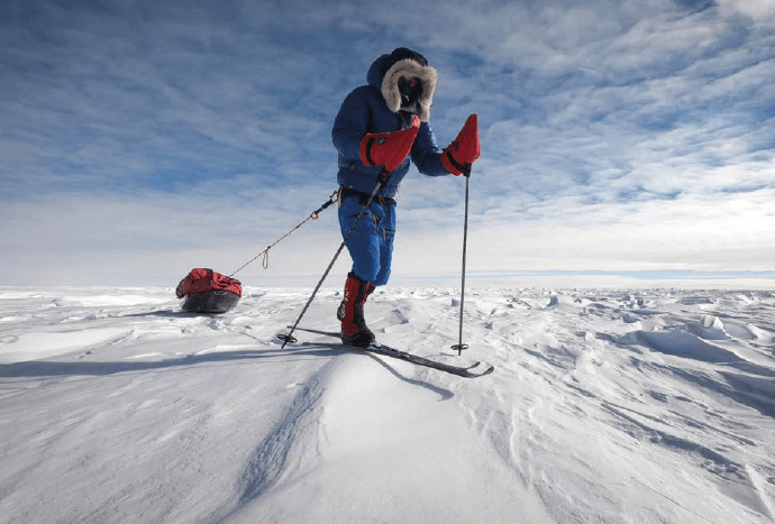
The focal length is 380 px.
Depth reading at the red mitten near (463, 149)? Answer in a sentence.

The camera is 7.4 feet from the red mitten near (463, 149).

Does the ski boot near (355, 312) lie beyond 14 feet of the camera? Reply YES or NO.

NO

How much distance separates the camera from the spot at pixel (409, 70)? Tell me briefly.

About 7.8 feet from the camera.

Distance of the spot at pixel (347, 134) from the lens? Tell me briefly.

7.5 feet.

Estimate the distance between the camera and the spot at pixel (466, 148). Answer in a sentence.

The depth is 7.3 feet.

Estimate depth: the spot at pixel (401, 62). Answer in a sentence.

That's 7.7 feet.

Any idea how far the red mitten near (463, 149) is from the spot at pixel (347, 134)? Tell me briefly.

Roughly 2.3 feet.

